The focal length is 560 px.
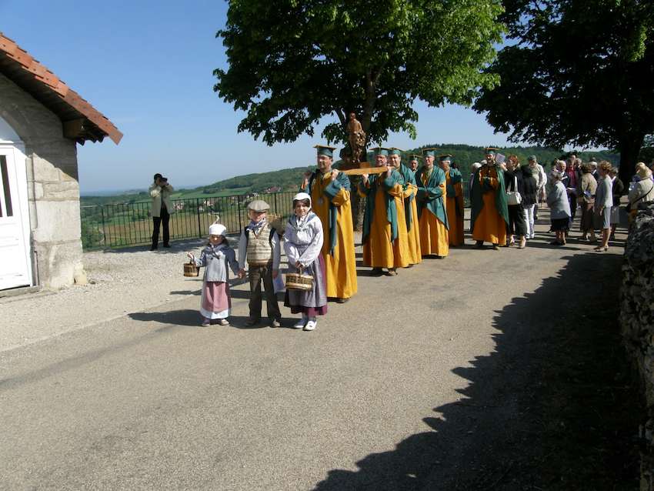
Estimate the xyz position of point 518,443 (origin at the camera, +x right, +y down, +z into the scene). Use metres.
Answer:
(1.33, 1.37, 3.89)

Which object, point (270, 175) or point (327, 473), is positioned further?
point (270, 175)

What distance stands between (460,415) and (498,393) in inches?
21.6

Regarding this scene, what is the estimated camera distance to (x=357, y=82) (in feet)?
49.4

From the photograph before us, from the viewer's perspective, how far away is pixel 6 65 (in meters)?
8.57

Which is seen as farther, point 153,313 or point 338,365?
point 153,313

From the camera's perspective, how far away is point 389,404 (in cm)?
458

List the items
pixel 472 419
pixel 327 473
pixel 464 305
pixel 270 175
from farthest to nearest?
pixel 270 175 > pixel 464 305 > pixel 472 419 > pixel 327 473

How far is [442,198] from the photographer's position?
1159 centimetres

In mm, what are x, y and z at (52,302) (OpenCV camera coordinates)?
(-4254, 877, 8695)

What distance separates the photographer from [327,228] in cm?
808

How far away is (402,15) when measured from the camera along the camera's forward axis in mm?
11695

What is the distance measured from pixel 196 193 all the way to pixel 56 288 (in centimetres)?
1316

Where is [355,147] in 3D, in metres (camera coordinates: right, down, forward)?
(0.49, -1.66, 9.52)

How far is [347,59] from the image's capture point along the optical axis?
13.0 m

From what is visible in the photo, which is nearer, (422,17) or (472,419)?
(472,419)

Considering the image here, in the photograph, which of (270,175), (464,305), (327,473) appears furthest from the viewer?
(270,175)

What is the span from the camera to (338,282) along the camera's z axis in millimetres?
8031

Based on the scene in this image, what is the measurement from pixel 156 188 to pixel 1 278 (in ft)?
18.7

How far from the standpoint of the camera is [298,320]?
7.10 m

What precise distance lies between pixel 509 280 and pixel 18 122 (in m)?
8.34

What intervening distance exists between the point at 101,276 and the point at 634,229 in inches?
357

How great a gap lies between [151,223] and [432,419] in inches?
517
